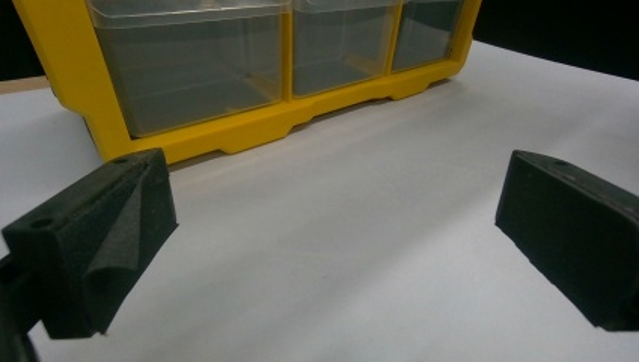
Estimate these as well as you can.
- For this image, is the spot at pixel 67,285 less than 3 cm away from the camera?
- No.
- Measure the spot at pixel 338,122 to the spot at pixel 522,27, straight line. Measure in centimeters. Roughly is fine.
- 64 cm.
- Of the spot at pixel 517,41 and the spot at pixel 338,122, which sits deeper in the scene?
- The spot at pixel 517,41.
